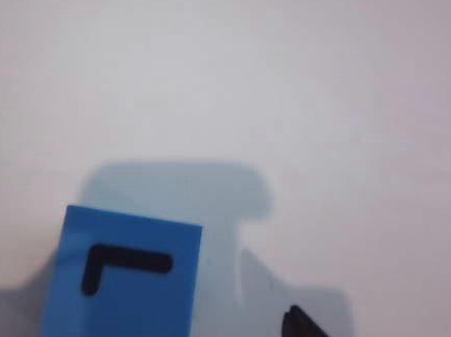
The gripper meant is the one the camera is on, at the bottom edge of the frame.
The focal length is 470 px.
[request] Is the blue block at (117, 314) at a distance of less than 3 cm from the tips of the gripper fingers? True or false?
[reply] False
